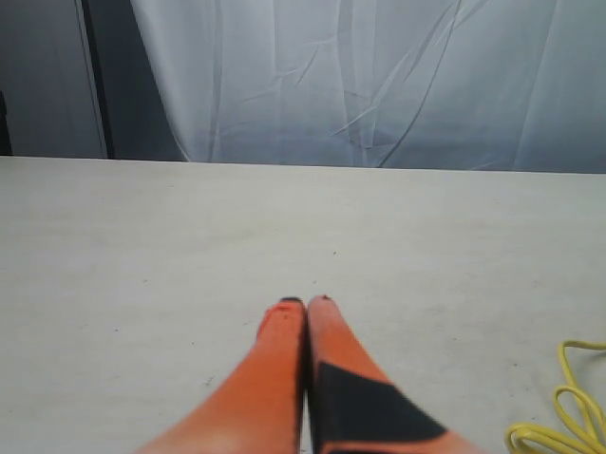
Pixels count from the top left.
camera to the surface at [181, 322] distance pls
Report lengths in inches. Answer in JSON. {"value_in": 16}
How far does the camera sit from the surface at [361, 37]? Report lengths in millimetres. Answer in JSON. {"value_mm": 698}
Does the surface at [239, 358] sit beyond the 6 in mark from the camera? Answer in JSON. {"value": true}
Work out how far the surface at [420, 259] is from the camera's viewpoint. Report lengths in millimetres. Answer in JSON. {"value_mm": 504}
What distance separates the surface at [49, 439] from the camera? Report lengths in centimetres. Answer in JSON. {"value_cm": 31}
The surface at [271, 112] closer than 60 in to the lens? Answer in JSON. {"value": true}
